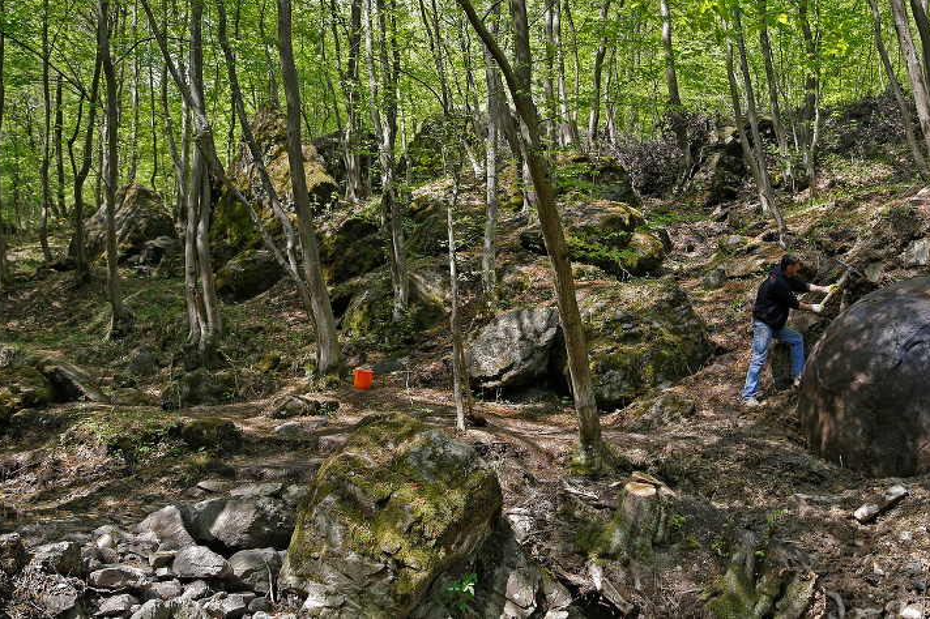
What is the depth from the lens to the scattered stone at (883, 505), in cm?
436.3
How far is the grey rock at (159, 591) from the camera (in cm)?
370.5
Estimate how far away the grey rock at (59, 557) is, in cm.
363.3
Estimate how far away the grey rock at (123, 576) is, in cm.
368.0
